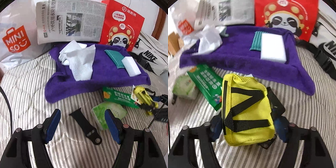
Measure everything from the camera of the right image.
(1) Camera distance of the spot at column 216, row 133? Round it.
Solution: 0.06 m
(2) Camera-to-spot at column 181, row 91 range? Round it.
Solution: 0.11 m
(3) In terms of distance from the camera, by what margin does the spot at column 259, row 54 exceed the spot at column 299, row 86? Round it.
Solution: 0.06 m
(4) Is the towel at column 241, row 58 or the spot at column 201, row 48 the nearer one?
Solution: the towel at column 241, row 58
(5) distance from the towel at column 241, row 58 to the spot at column 216, row 133? Round it.
Solution: 0.12 m
